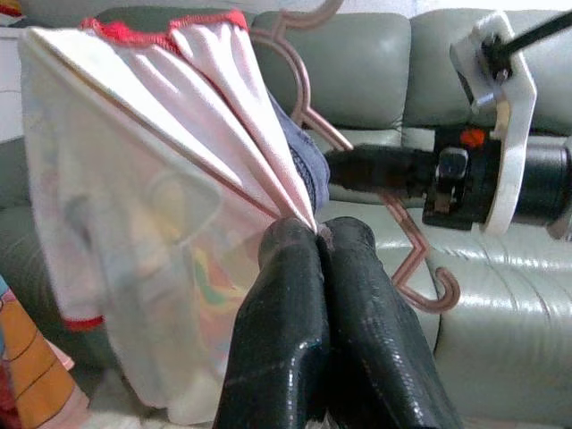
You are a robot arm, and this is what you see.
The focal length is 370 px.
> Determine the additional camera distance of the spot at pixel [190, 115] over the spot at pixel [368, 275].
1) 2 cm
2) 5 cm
2
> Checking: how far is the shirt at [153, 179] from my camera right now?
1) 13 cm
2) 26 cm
1
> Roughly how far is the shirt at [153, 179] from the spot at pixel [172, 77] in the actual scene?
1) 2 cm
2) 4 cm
2
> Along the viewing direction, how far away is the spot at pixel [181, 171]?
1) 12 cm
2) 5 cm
1
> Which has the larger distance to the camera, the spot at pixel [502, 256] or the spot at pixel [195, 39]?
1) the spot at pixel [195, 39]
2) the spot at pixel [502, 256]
2
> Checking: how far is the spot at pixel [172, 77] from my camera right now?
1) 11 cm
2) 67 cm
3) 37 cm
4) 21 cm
1
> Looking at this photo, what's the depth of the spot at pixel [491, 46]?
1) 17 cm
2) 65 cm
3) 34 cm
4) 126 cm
1
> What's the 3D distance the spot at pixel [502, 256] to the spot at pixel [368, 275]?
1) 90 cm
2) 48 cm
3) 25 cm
1
